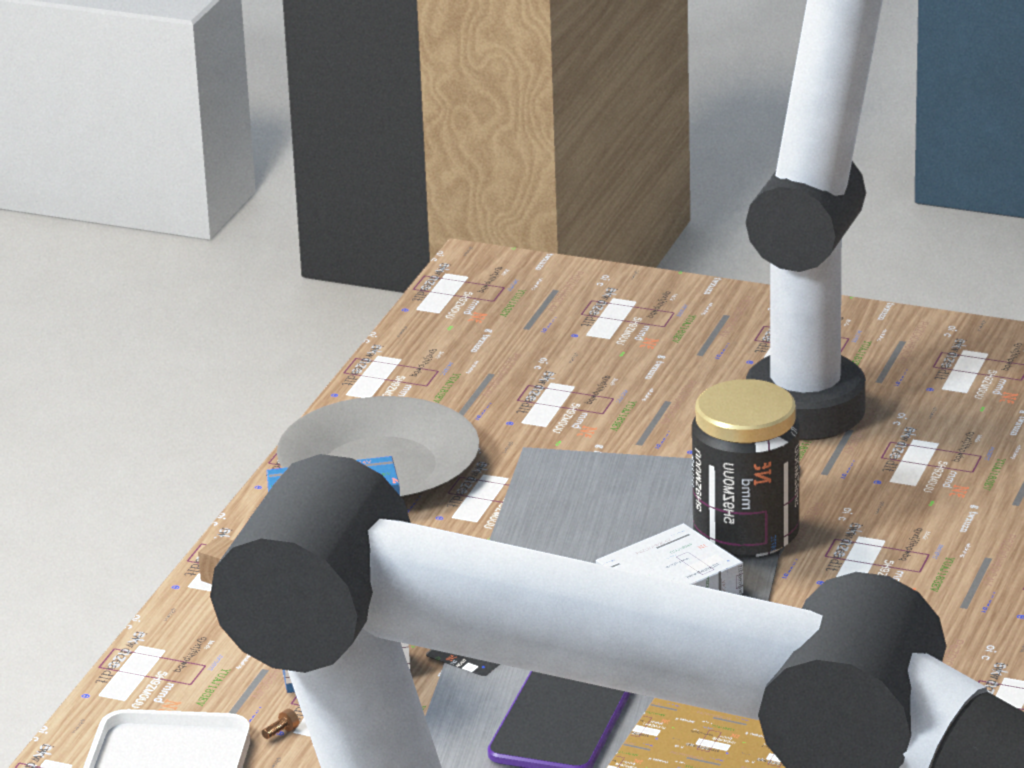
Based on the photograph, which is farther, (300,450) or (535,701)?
(300,450)

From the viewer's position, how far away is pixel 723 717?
8.963ft

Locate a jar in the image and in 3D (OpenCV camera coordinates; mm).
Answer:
(746,467), at (174, 62, 2899)

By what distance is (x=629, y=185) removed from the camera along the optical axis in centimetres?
459.4

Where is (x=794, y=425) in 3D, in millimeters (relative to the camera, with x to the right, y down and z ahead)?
(211, 31, 2918)

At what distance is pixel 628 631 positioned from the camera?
2202 millimetres

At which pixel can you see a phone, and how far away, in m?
(556, 723), 2.746 m

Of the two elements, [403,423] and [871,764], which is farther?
[403,423]

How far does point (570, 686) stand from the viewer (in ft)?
9.139

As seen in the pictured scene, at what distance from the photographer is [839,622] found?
2.216 m

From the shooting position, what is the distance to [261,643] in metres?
2.205

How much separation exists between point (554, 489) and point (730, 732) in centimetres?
38.1

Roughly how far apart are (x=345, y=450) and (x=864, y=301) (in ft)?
1.603

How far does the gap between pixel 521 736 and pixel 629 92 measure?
6.254ft

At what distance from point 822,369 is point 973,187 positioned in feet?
5.870

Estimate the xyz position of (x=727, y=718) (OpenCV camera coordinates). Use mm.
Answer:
(151, 234, 2731)

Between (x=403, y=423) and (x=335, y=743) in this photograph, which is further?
(x=403, y=423)

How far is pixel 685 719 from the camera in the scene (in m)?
2.731

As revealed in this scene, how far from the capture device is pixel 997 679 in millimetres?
2795
